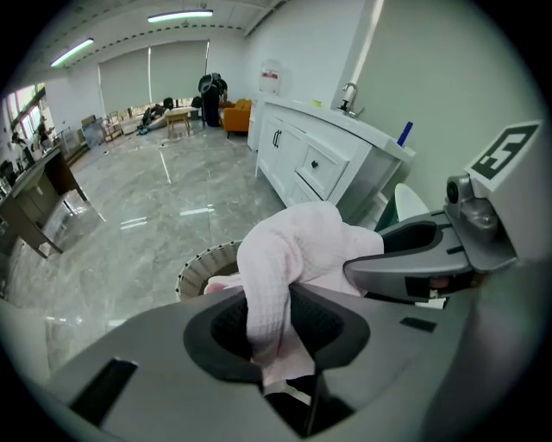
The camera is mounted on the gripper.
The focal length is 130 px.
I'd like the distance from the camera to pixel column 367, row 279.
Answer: The depth is 0.3 feet.
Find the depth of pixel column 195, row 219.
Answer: Roughly 2.9 feet from the viewpoint.
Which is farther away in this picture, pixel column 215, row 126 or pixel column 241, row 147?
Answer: Pixel column 215, row 126 is deeper.
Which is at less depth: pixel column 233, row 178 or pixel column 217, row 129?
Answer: It looks like pixel column 233, row 178 is nearer.
